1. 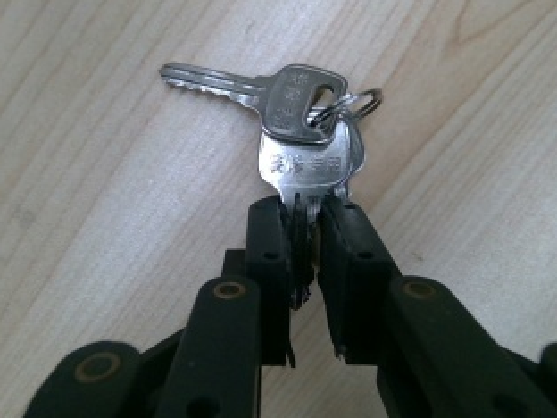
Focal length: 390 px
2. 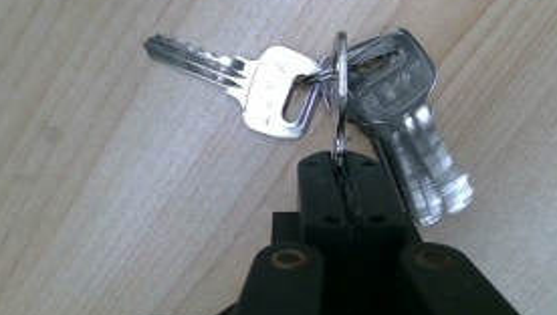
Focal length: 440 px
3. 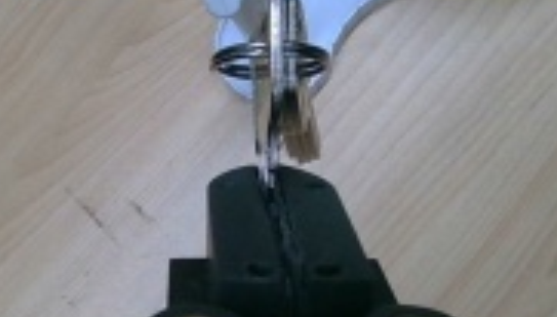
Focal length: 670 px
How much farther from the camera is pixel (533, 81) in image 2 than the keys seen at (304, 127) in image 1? 0.031 metres
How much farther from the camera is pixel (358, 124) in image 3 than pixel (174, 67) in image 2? 0.210 metres
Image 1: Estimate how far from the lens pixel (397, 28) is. 0.108 metres
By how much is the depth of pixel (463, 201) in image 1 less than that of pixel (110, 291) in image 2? 0.022 metres
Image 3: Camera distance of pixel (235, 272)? 0.081 metres
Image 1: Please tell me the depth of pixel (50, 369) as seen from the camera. 0.116 metres
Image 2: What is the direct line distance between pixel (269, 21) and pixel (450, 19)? 0.050 metres
